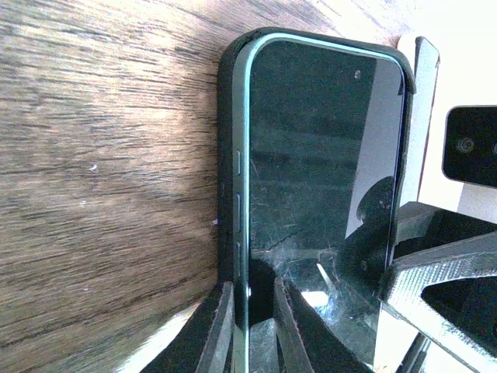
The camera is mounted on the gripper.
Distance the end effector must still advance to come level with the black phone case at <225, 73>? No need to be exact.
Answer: 2 centimetres ahead.
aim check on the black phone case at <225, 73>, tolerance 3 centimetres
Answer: No.
